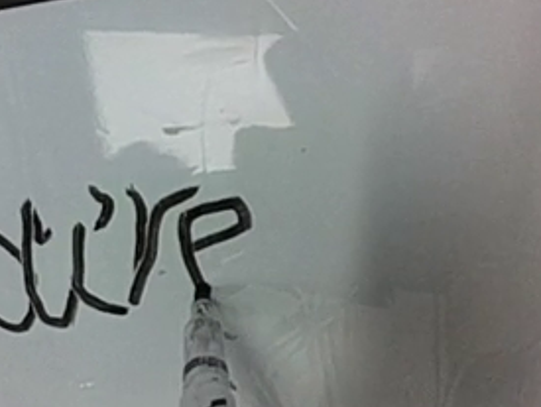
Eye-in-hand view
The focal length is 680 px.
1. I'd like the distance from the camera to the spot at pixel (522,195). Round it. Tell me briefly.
Measured from the camera, the spot at pixel (522,195) is 13 centimeters away.
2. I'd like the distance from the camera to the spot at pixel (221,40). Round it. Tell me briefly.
Measured from the camera, the spot at pixel (221,40) is 12 centimeters away.
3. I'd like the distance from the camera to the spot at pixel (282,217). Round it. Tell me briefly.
Measured from the camera, the spot at pixel (282,217) is 14 centimeters away.
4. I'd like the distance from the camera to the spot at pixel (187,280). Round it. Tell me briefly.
Measured from the camera, the spot at pixel (187,280) is 14 centimeters away.
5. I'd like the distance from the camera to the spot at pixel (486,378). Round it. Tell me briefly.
Measured from the camera, the spot at pixel (486,378) is 14 centimeters away.
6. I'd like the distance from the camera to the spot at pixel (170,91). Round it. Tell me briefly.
Measured from the camera, the spot at pixel (170,91) is 13 centimeters away.
